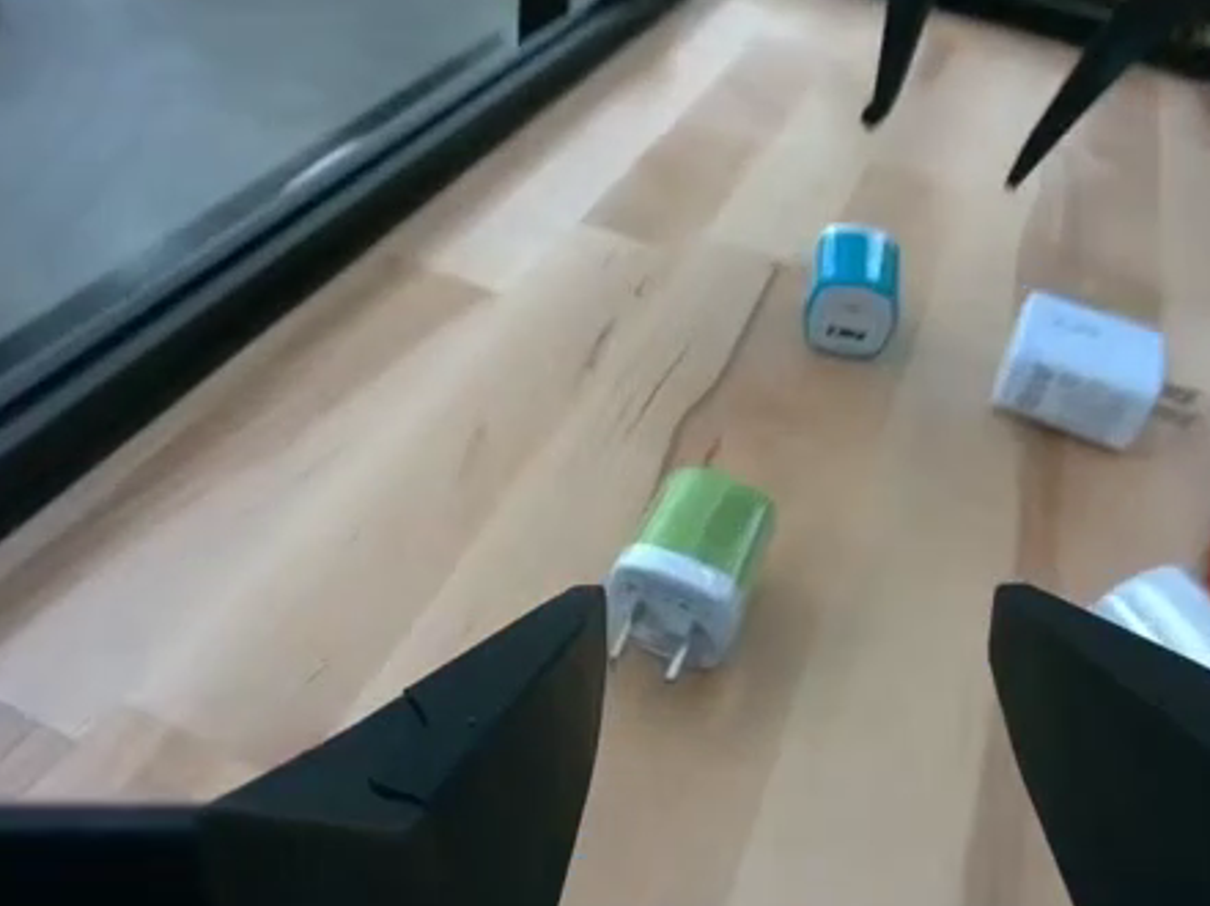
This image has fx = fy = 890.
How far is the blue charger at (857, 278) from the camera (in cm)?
28.3
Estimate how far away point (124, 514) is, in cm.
21.1
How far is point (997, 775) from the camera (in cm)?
19.4
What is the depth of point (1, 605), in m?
0.190
